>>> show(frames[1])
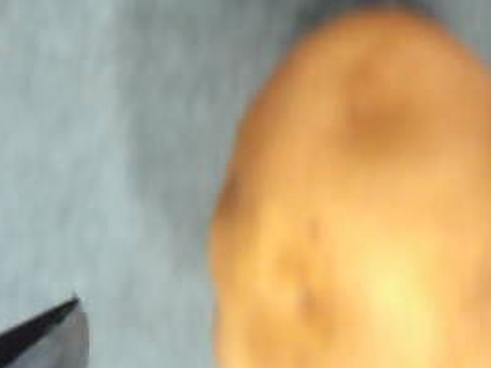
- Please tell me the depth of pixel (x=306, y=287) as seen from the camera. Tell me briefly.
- The camera is 148 mm from pixel (x=306, y=287).
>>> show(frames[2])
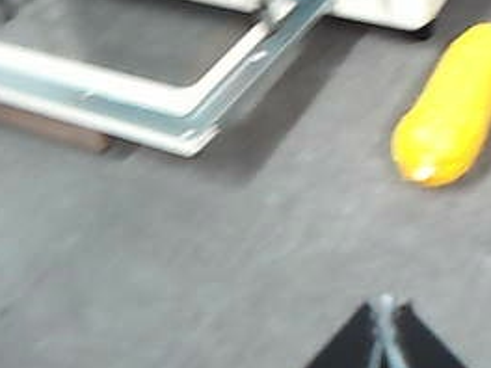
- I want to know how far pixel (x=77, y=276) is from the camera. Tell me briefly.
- Somewhere near 476 mm.
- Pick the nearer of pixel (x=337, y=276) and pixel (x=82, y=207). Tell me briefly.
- Pixel (x=337, y=276) is closer.
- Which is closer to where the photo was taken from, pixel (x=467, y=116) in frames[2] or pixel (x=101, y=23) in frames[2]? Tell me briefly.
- Going with pixel (x=467, y=116) in frames[2].
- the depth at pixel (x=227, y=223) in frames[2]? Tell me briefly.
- The depth is 478 mm.
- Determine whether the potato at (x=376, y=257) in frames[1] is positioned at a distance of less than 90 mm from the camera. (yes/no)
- no
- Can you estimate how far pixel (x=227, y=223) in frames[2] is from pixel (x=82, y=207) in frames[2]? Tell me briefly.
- Approximately 91 mm.
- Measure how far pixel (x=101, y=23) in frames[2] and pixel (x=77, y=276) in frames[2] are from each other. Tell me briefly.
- It's about 239 mm.
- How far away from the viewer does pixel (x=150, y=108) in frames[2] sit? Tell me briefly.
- Pixel (x=150, y=108) in frames[2] sits about 489 mm away.
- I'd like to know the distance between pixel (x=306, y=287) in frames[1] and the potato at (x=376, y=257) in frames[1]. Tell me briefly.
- They're about 16 mm apart.
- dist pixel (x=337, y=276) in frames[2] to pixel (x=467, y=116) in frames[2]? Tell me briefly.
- About 113 mm, straight-line.
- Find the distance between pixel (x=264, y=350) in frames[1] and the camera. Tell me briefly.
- 161 mm or so.
